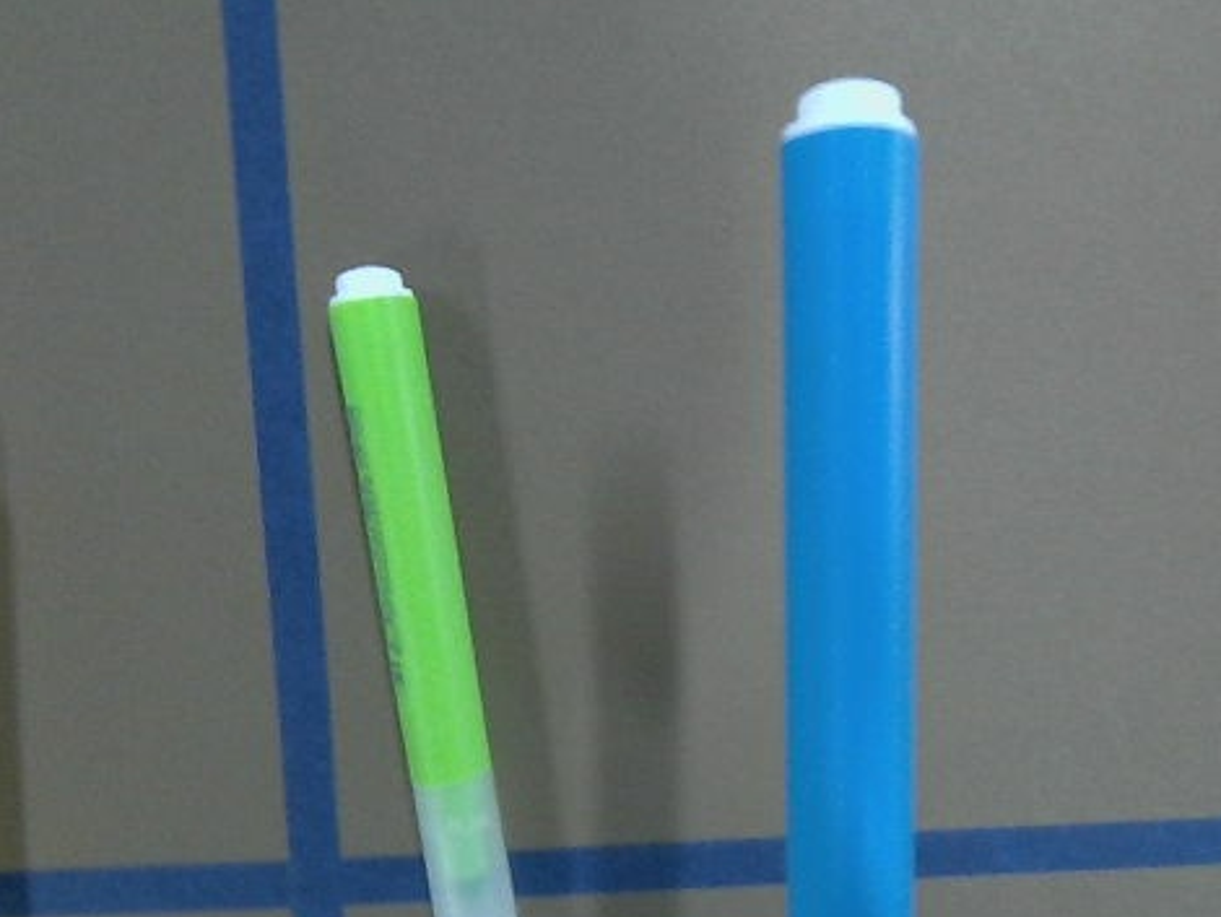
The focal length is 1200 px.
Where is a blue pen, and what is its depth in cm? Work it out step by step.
Pixel: (850, 144)
Endpoints: (788, 607), (913, 607)
Span in pixels = 913 - 788 = 125 px
Actual span ≈ 1.3 cm
Depth = focal length × actual span / span in pixels = 1200 × 1.3 / 125 = 12.5 cm
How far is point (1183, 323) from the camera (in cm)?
23.8
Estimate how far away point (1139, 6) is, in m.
0.23
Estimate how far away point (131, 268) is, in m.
0.23
